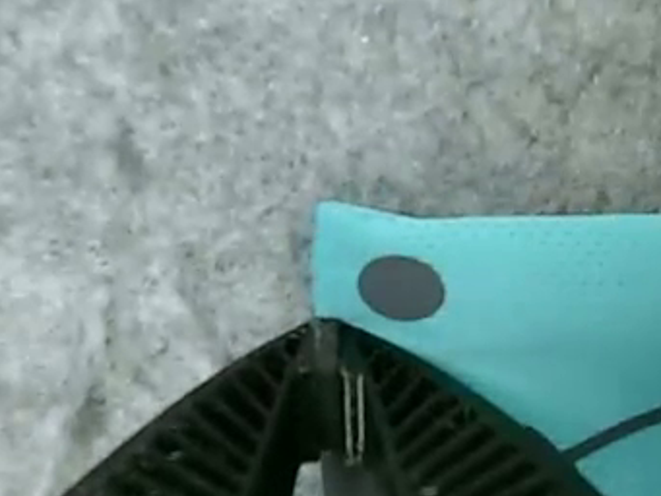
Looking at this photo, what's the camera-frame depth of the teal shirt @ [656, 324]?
Approximately 5.7 inches.
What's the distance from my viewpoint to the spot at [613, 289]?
Approximately 5.7 inches.
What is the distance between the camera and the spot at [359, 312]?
Approximately 5.6 inches.
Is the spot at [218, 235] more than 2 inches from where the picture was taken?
Yes.
